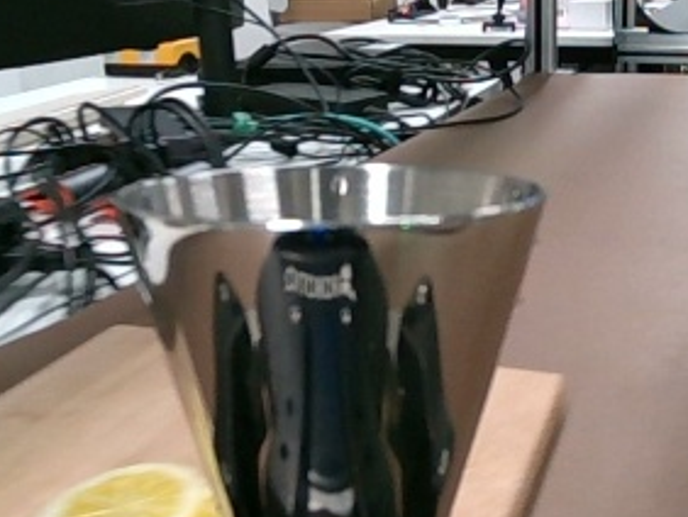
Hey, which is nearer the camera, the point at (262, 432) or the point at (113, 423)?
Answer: The point at (262, 432)
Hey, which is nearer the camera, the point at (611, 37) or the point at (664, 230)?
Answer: The point at (664, 230)
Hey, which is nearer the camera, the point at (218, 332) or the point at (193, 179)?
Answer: The point at (218, 332)
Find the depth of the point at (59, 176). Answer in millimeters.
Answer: ~793 mm
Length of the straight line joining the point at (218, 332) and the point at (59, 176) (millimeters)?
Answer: ~740 mm
